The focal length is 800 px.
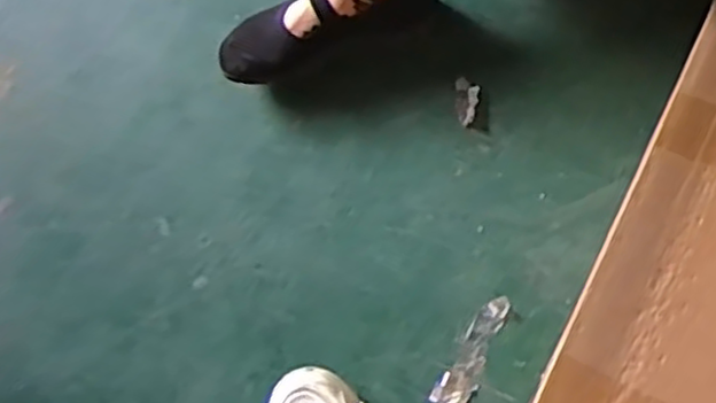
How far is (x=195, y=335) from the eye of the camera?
0.98m

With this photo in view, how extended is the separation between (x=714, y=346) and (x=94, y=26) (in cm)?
84.0

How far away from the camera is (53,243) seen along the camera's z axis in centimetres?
108.2

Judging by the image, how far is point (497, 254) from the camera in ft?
2.96

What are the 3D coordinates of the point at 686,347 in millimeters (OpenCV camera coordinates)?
(217, 98, 513)

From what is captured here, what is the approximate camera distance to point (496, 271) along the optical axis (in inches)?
35.28

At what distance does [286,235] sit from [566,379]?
1.679 ft

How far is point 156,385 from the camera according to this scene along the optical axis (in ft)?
3.22

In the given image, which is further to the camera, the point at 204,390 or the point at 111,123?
the point at 111,123

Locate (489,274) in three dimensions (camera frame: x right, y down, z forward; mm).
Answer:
(149, 82, 899)

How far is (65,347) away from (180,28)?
38.5 centimetres

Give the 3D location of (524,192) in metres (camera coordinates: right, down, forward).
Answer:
(0.192, -0.009, 0.907)

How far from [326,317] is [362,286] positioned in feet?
0.17

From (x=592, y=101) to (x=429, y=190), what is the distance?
21.5cm

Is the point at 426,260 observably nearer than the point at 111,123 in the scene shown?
Yes

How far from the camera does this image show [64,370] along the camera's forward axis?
101.9cm

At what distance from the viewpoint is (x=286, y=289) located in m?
0.98

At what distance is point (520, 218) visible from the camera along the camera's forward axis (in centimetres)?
90.3

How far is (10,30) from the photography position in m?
1.16

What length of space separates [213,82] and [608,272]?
62.2 centimetres
